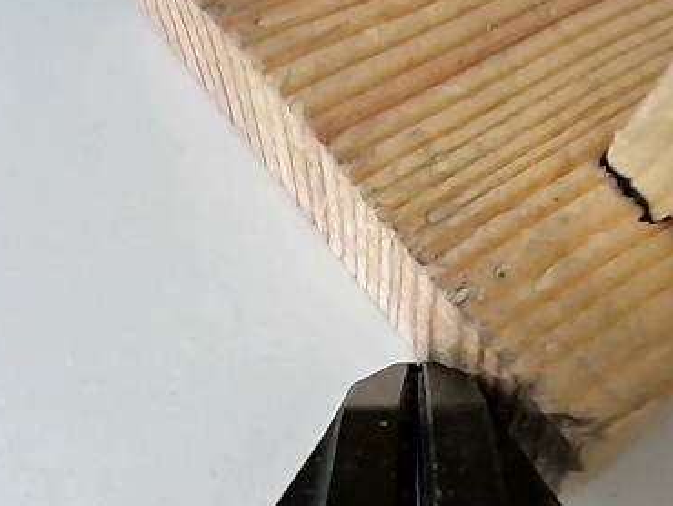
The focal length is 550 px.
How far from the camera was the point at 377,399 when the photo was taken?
0.073 meters

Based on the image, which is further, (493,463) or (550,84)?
(550,84)

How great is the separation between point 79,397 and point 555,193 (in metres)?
0.095

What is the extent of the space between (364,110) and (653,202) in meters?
0.051

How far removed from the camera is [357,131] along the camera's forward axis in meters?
0.099

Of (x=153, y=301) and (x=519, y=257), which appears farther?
(x=153, y=301)

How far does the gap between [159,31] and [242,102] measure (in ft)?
0.129

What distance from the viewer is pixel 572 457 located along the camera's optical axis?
0.248ft

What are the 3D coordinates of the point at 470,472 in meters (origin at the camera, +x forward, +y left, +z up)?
(0.061, -0.016, -0.026)

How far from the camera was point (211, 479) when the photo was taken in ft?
0.327

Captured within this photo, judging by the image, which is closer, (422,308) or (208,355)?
(422,308)

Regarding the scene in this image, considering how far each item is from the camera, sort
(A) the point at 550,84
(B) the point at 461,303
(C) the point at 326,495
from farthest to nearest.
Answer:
(A) the point at 550,84, (B) the point at 461,303, (C) the point at 326,495

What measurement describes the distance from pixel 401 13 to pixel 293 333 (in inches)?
2.55

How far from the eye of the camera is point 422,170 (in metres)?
0.094

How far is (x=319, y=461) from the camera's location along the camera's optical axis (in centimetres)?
6.6

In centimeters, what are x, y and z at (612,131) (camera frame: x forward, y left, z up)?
(9.7, -4.8, 2.1)

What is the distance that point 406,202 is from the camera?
0.298 ft

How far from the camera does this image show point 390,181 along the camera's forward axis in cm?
9.4

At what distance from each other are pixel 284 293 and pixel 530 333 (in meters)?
0.057

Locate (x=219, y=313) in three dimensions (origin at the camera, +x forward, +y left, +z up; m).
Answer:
(0.117, 0.024, -0.013)

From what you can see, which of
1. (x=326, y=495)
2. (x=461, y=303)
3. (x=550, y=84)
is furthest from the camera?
(x=550, y=84)

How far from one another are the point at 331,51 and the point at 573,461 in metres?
0.084

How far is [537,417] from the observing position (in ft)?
0.252
